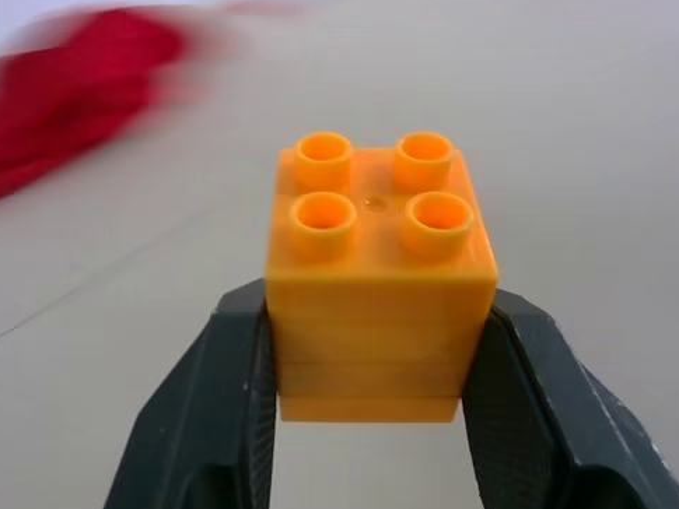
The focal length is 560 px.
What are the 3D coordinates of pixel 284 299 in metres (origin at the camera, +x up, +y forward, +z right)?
(-0.006, 0.079, -0.008)

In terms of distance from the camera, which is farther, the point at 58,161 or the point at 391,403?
the point at 58,161

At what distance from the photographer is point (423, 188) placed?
0.088 meters

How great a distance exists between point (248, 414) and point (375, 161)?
51mm

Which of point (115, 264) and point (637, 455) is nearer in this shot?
point (637, 455)

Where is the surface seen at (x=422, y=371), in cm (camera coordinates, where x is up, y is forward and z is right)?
(-1.8, 8.7, 1.3)

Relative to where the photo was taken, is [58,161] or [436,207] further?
[58,161]

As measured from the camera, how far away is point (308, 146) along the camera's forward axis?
93 millimetres

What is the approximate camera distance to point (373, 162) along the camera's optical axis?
0.315 feet

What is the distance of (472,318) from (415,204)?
0.060 feet

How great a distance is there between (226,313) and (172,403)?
0.054 feet

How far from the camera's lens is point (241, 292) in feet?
0.281

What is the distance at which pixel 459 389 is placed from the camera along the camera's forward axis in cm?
9.0

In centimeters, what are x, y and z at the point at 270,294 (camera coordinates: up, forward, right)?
(-0.6, 7.8, -1.0)

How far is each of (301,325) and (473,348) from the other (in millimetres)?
26

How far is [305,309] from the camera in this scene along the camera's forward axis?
80 millimetres

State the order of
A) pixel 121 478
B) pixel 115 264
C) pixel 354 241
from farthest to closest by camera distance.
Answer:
pixel 115 264
pixel 354 241
pixel 121 478

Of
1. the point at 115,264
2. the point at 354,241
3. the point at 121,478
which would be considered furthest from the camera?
the point at 115,264

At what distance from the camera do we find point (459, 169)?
0.092m

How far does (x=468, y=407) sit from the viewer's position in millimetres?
89

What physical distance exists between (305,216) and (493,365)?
34 mm

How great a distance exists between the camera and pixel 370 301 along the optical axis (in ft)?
0.256

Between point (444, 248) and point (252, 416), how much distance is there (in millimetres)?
34
